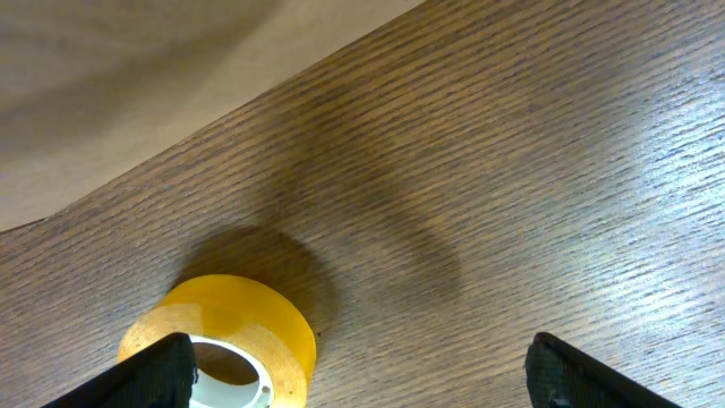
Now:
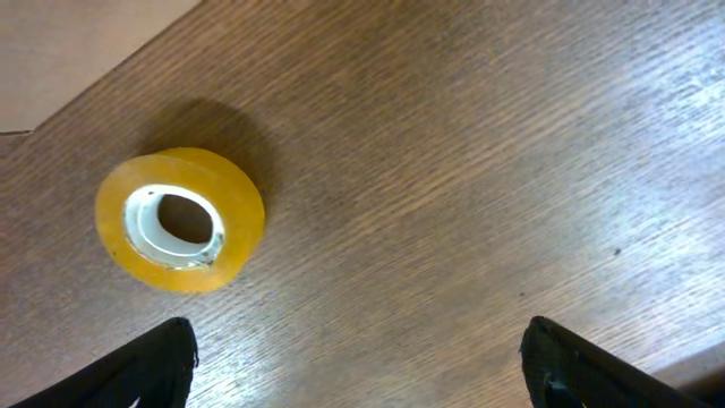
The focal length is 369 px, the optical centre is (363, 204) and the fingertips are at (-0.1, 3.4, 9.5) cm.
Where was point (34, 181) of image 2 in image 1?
[45, 288]
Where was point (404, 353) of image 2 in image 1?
out of view
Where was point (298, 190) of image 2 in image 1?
[361, 338]
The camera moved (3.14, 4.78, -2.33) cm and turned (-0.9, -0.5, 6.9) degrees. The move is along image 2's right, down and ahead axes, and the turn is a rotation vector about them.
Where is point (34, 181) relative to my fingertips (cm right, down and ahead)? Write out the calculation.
In image 1: (45, 288)
Lens distortion: small
Corrected for the turn = (45, 288) rotated by (0.9, 0.5, -6.9) degrees = (64, 318)
Parallax in y = 318 - 181 = 137 px
Pixels from centre = 318 - 204 = 114 px
Depth = (focal length · move down - pixels from centre · move ahead) / parallax = (369 · 4.78 - 114 · (-2.33)) / 137 = (1763.82 - (-265.62)) / 137 = 2029.44 / 137 = 14.8 cm
Right of the camera ≈ -13.4 cm
Down from the camera ≈ -0.9 cm
From the fingertips = (right, down, depth) - fingertips = (-13.4, -0.9, 14.8) - (-0.1, 3.4, 9.5) = (-13.3, -4.3, 5.3) cm
Is that point where the fingertips would close? no
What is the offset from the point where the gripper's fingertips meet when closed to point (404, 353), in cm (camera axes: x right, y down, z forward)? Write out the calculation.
In image 1: out of view, so can't triangulate
Depth by eye ≈ 16.7 cm
Right of the camera = (x - centre x) · depth / focal length = (404 - 363) · 16.7 / 369 = 1.9 cm
Down from the camera = (y - centre y) · depth / focal length = (353 - 204) · 16.7 / 369 = 6.7 cm
From the fingertips = (right, down, depth) - fingertips = (1.9, 6.7, 16.7) - (-0.1, 3.4, 9.5) = (2.0, 3.3, 7.2) cm
Is that point where the fingertips would close? no
